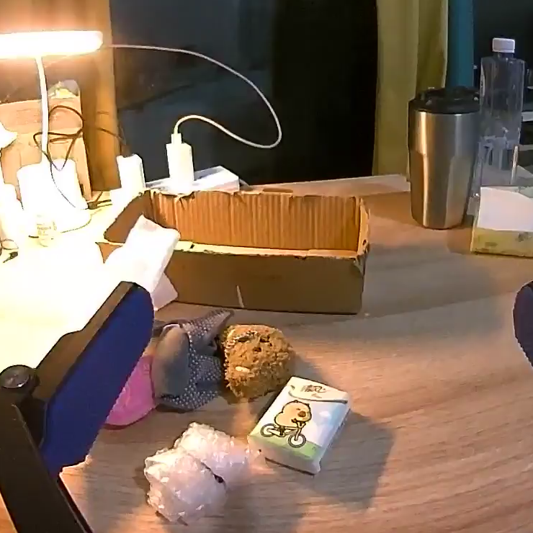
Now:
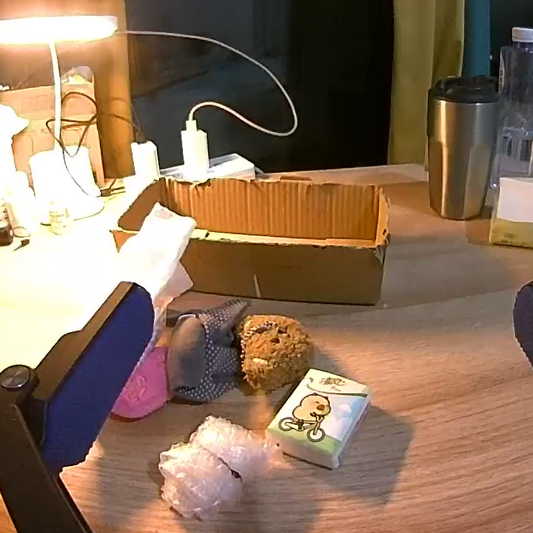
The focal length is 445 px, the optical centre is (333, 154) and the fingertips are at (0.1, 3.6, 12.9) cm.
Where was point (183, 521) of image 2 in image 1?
[168, 526]
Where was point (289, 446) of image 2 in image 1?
[271, 452]
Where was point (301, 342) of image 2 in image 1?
[283, 351]
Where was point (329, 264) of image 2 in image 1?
[311, 274]
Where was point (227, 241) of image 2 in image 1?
[211, 253]
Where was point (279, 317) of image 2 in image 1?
[262, 327]
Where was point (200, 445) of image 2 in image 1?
[184, 451]
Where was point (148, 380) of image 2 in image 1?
[134, 389]
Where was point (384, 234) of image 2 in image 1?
[364, 244]
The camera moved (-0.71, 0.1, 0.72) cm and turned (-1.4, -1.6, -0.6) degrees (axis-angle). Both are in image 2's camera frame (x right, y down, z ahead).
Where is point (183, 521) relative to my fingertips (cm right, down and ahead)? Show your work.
Match in image 1: (168, 526)
Lens distortion: too large to triangulate
Depth ≈ 17.8 cm
Right of the camera ≈ -8.6 cm
Down from the camera ≈ 21.1 cm
Offset = (right, down, depth) - fingertips = (-8.6, 21.1, 17.8) - (0.1, 3.6, 12.9) = (-8.7, 17.5, 4.9) cm
Between the fingers? no
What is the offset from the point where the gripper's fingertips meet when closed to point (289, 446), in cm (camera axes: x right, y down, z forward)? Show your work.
Match in image 1: (271, 452)
Lens distortion: too large to triangulate
Depth ≈ 22.5 cm
Right of the camera ≈ -2.6 cm
Down from the camera ≈ 17.6 cm
Offset = (right, down, depth) - fingertips = (-2.6, 17.6, 22.5) - (0.1, 3.6, 12.9) = (-2.7, 14.0, 9.6) cm
Between the fingers? no
